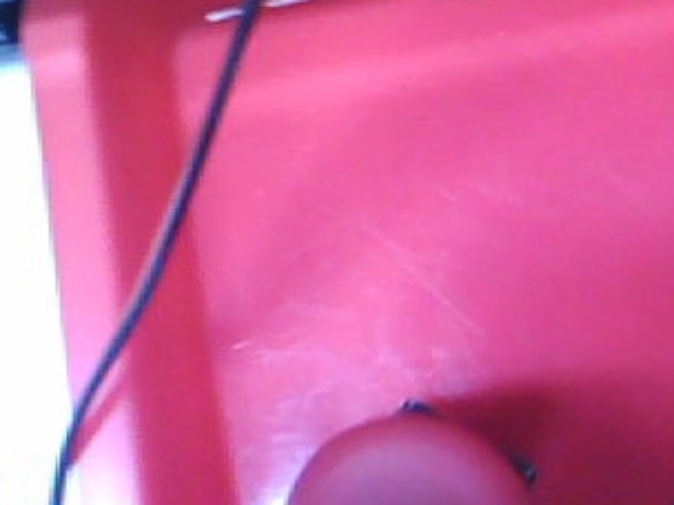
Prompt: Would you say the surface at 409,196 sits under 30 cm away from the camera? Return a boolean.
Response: true

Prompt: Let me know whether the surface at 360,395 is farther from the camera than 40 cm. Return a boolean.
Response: false

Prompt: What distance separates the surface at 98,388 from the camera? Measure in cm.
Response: 21.1 cm

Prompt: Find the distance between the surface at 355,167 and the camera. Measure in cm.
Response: 24.3 cm

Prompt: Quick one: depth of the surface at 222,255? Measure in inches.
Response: 9.6 in

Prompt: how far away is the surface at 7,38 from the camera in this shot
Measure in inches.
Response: 10.3 in

